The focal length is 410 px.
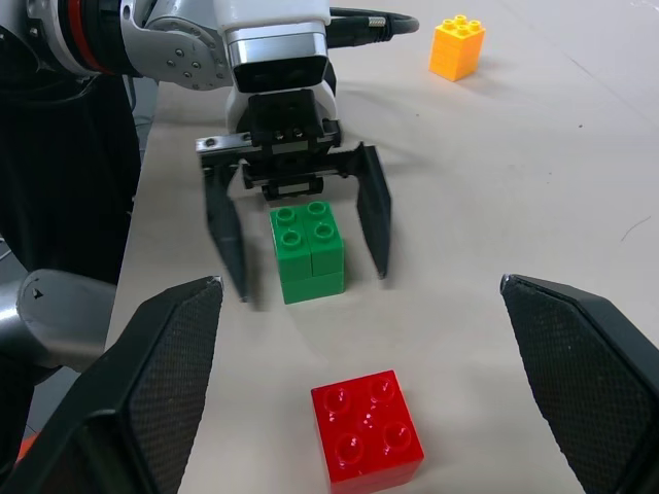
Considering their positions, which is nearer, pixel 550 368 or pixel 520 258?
pixel 550 368

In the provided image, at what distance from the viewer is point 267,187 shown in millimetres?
242

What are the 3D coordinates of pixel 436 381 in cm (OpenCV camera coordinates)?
(4.9, 5.9, 17.6)

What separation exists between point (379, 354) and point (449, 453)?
4.9cm

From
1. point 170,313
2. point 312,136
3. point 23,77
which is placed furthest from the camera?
point 23,77

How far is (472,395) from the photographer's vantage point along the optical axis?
169mm

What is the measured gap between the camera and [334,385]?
14.6 centimetres

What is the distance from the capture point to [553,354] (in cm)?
8.0

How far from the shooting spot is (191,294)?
0.08 metres

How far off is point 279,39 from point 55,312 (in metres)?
0.31

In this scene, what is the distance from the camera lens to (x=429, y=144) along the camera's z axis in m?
0.29

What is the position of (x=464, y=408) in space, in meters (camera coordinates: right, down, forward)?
(0.058, 0.067, 0.166)

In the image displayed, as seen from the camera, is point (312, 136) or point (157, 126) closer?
point (312, 136)

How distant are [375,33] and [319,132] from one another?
9.3cm

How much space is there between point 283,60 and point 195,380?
0.14 m

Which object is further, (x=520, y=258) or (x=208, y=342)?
(x=520, y=258)

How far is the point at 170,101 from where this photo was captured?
336mm

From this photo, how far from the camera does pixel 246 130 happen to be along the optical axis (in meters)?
0.23

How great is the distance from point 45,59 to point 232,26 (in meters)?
0.18

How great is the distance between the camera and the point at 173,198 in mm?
257

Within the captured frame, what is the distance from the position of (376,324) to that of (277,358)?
50 millimetres

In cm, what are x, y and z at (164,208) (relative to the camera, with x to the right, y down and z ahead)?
(-9.8, -2.4, 25.1)

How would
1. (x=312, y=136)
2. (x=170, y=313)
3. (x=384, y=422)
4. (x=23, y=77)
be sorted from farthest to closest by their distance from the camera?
(x=23, y=77) → (x=312, y=136) → (x=384, y=422) → (x=170, y=313)
